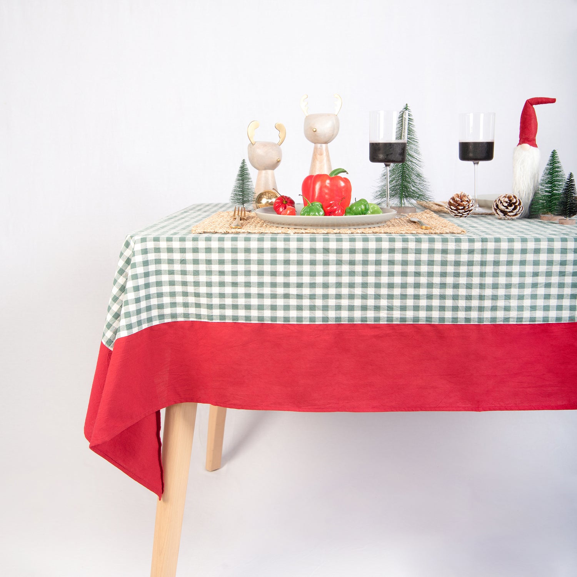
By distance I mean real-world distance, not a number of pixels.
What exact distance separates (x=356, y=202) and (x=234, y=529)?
0.98m

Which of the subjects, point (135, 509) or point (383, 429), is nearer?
point (135, 509)

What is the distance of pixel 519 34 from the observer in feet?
9.60

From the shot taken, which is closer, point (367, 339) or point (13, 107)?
point (367, 339)

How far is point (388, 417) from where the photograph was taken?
2354 millimetres

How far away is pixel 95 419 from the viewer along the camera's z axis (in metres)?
1.22

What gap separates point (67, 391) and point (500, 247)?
1.93 m

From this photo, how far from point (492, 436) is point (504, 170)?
1410mm

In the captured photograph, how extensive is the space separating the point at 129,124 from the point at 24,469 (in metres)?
1.80

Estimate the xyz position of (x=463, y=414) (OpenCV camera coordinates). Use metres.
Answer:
(0.68, 0.49, 2.35)

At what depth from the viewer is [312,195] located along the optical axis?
144 cm

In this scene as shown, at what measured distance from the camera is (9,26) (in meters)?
3.02

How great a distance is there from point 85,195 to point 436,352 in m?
2.40

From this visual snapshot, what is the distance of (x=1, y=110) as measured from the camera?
3.07 m

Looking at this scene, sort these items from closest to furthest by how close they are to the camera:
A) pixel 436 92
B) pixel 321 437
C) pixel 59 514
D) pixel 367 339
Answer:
1. pixel 367 339
2. pixel 59 514
3. pixel 321 437
4. pixel 436 92

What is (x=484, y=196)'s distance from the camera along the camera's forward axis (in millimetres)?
1734

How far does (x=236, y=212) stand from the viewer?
56.6 inches

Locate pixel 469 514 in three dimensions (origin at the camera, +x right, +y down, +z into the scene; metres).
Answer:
(0.52, 0.65, 1.74)

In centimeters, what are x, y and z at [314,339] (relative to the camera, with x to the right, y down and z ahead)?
(5, 10, 123)

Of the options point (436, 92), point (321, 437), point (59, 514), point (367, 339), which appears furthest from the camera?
point (436, 92)

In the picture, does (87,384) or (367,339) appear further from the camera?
(87,384)

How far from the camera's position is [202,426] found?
230 cm

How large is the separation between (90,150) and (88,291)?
730 mm
